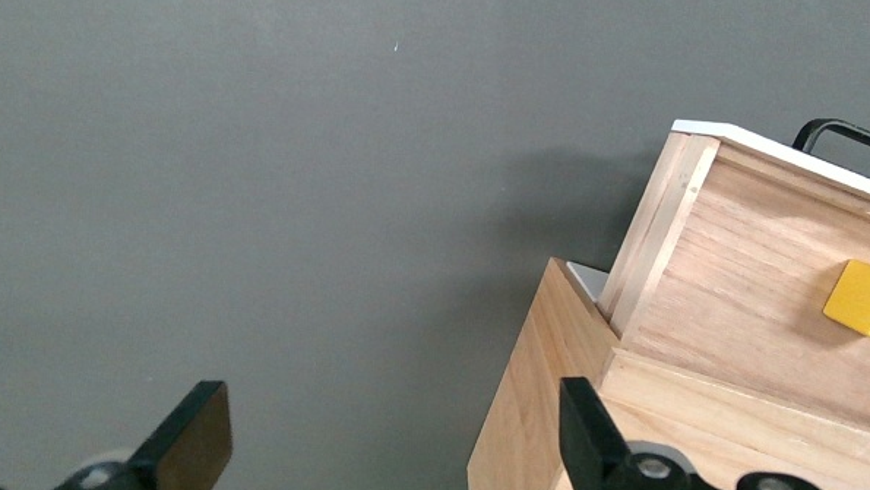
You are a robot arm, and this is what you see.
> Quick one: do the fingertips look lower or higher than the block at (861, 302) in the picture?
lower
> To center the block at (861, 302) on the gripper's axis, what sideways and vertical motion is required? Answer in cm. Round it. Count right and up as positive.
(33, -3)
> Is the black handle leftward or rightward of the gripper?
right
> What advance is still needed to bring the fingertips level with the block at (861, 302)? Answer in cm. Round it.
25
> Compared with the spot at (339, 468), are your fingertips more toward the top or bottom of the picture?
top
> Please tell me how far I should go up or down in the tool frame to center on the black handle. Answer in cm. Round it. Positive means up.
9
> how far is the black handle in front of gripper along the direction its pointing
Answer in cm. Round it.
24
